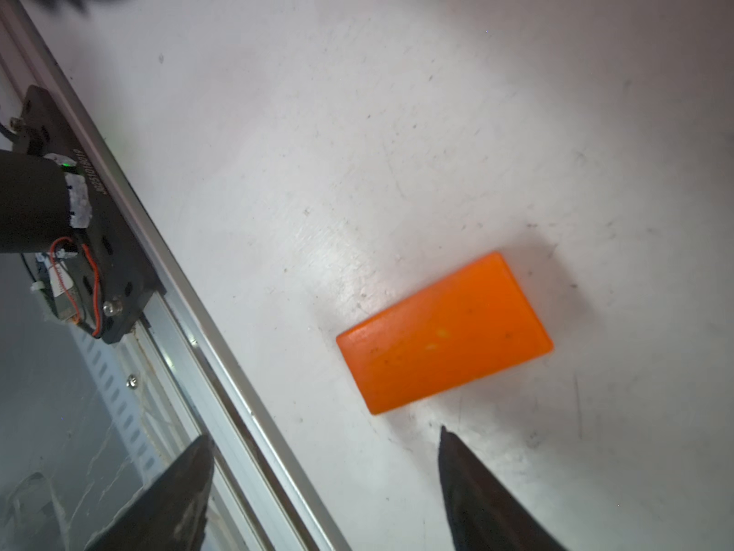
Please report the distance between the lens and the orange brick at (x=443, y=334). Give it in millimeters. Approx. 106 millimeters
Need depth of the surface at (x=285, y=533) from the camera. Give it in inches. Approx. 6.5 inches
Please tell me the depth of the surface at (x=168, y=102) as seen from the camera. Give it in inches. Approx. 6.9 inches
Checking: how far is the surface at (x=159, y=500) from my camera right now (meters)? Approx. 0.063 meters
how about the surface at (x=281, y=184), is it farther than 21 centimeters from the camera Nope
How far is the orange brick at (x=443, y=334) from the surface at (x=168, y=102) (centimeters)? Approx. 20.1 centimeters
